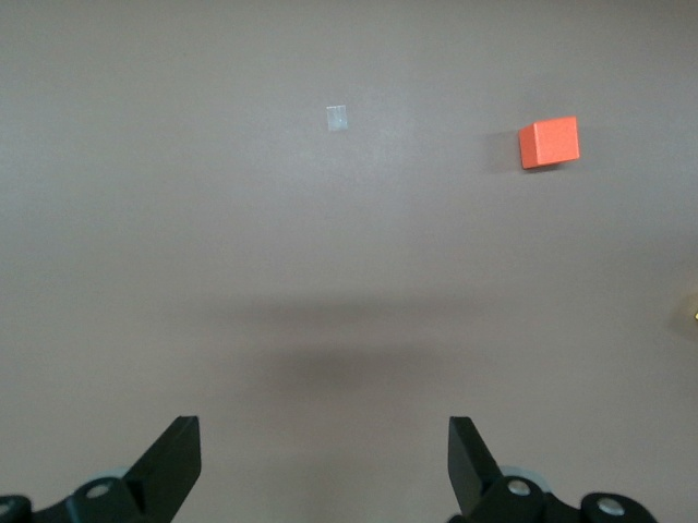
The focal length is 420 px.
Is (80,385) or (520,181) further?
(80,385)

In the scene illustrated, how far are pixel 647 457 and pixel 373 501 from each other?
0.386m

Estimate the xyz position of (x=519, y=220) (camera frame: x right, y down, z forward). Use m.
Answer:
(0.215, -0.059, 0.543)

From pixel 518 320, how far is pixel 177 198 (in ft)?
1.555

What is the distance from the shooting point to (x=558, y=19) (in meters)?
0.511

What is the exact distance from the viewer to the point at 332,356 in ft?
1.860

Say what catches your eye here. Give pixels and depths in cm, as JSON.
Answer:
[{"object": "orange cube", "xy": [549, 142], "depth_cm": 48.7}]

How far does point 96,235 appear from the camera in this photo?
54.8cm

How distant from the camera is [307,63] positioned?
520mm

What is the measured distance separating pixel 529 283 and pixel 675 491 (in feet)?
1.208

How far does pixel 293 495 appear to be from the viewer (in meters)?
0.593

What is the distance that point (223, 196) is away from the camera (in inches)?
21.30

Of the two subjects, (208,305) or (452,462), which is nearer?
(452,462)

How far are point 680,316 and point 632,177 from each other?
199 millimetres

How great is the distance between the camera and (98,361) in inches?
22.43

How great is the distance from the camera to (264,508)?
0.596m

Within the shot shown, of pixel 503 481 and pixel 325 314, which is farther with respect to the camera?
pixel 325 314

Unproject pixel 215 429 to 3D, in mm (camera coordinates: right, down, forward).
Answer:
(-189, 226, 581)
